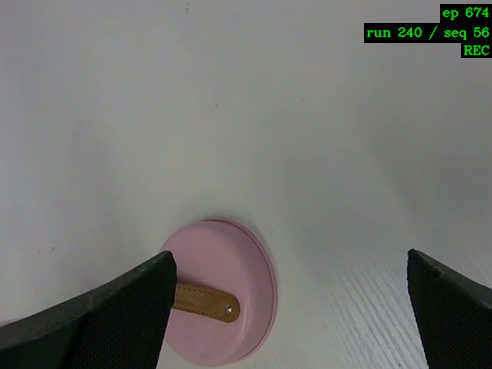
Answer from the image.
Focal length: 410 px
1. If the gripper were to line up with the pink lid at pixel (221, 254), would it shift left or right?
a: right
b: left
b: left
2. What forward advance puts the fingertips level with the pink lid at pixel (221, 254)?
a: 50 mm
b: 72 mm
b: 72 mm
